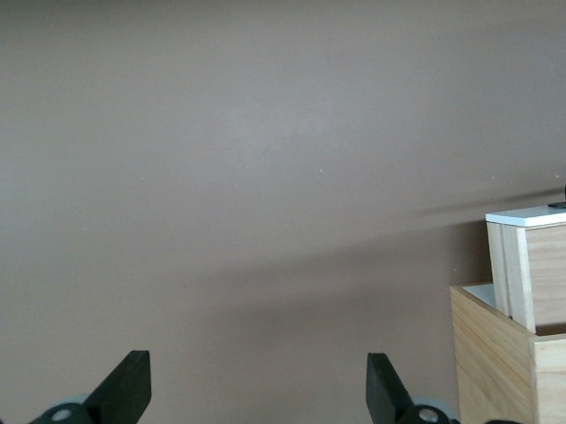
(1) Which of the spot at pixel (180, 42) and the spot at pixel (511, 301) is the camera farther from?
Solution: the spot at pixel (180, 42)
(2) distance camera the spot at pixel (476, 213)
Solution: 552 mm
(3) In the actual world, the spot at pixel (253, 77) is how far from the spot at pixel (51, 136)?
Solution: 319 mm
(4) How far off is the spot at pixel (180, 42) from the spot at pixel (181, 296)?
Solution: 383 mm
